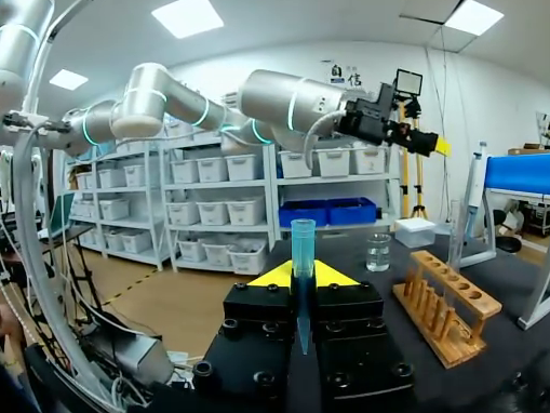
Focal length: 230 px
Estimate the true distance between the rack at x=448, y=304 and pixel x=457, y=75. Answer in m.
approximately 3.24 metres
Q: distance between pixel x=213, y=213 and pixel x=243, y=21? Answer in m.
approximately 2.01 metres
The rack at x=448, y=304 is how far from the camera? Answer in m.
approximately 0.27 metres
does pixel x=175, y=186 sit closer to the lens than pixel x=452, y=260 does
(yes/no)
no
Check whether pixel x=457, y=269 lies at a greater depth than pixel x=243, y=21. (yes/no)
no
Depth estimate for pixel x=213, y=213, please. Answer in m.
approximately 2.16 metres
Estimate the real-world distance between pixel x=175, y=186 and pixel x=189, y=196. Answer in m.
approximately 0.50 metres
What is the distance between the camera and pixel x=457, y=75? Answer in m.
approximately 1.89 metres
